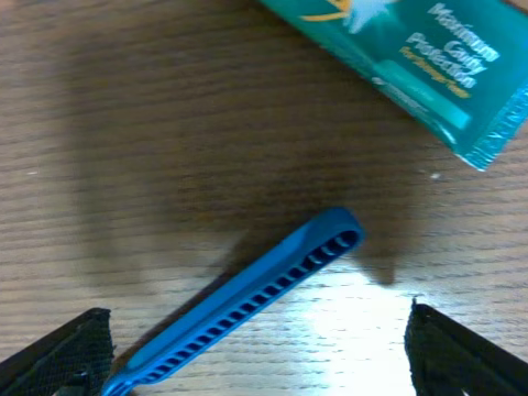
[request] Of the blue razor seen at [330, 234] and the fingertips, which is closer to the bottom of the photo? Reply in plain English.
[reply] The fingertips are nearer the bottom of the photo than the blue razor seen at [330, 234].
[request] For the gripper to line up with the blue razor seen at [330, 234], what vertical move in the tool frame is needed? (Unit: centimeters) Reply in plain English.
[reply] Offset is 2.3 centimeters up.
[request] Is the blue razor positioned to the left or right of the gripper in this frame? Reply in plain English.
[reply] Right.
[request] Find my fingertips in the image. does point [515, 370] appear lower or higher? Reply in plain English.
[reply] In the image, point [515, 370] appears lower than the fingertips.
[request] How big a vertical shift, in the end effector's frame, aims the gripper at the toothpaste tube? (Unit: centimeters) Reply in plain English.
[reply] Roughly 6.5 centimeters up.
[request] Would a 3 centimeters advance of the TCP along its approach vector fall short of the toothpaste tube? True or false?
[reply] false
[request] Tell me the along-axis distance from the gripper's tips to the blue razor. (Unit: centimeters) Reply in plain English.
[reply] It's 0.8 centimeters.
